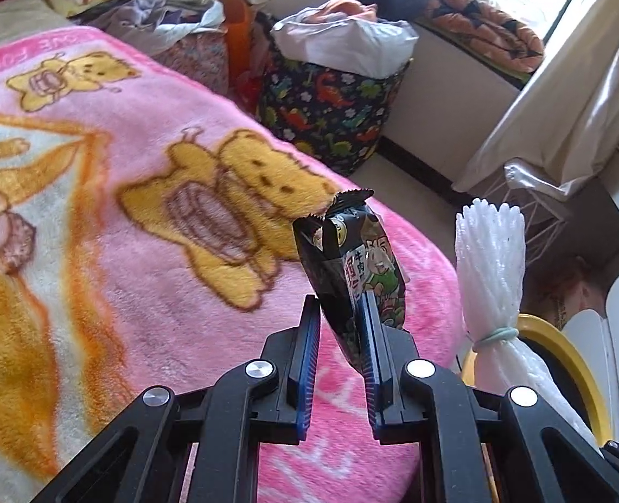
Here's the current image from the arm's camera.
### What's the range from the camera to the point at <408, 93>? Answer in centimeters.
The point at <408, 93> sits about 127.8 cm away.

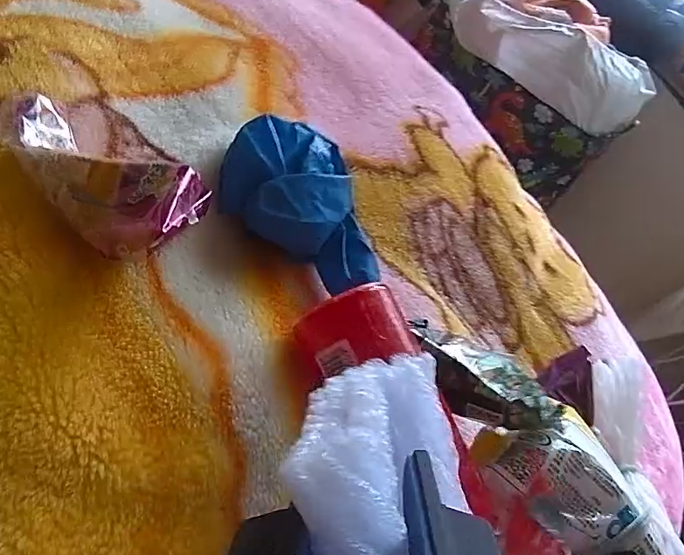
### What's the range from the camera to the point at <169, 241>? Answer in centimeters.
The point at <169, 241> sits about 16.5 cm away.

